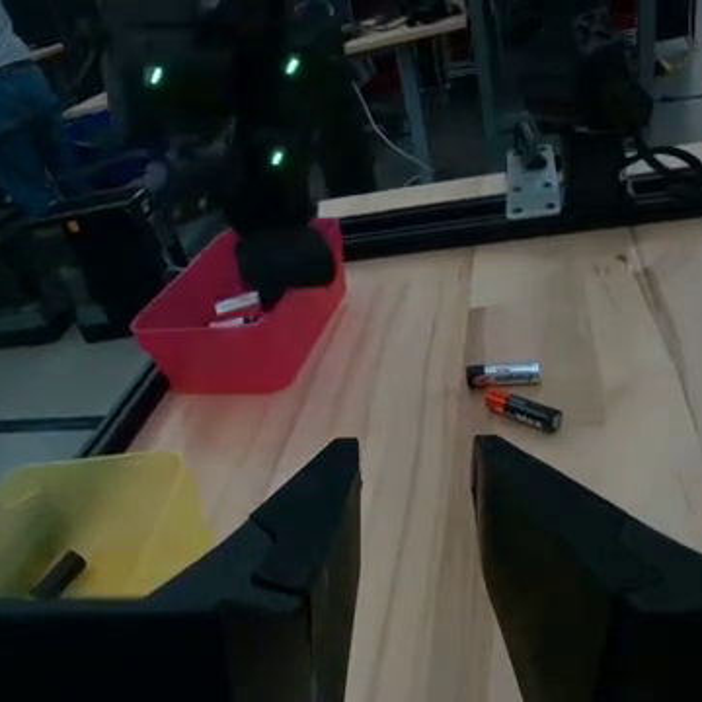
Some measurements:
Only counting the approach direction, the black-and-copper battery seen at <515, 408> is forward of the fingertip plane by 26.4cm.
Relative to the end effector, the silvery-black battery seen at <494, 373> falls on the right.
In the gripper's forward direction, the gap from the tips to the silvery-black battery seen at <494, 373> measures 30.1cm.
From the hand's current position, the black-and-copper battery seen at <515, 408> is to the right.
